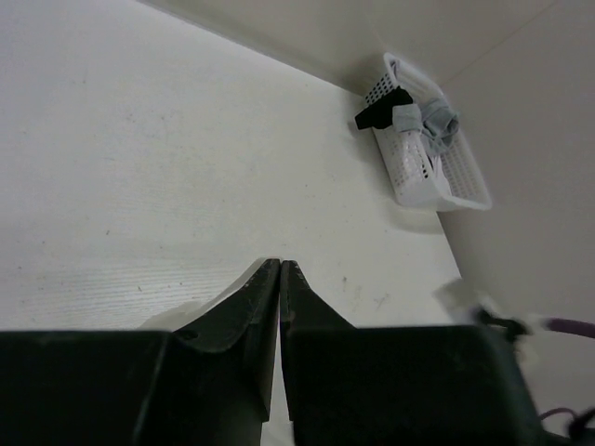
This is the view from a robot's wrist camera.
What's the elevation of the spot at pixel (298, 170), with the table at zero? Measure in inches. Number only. 0.0
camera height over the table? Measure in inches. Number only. 14.4
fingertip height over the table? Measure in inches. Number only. 9.9
